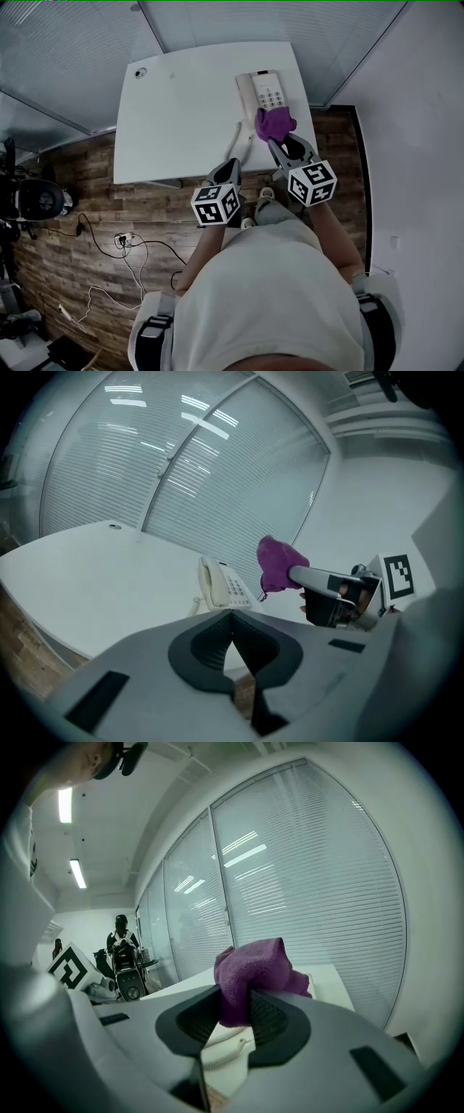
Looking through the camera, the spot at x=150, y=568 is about 0.301 meters away.
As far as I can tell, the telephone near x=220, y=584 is 0.304 meters from the camera.
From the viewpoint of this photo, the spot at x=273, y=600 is 0.968 meters away.
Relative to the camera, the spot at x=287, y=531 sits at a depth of 0.878 meters.
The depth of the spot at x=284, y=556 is 0.162 meters.
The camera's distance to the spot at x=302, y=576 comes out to 0.140 meters.
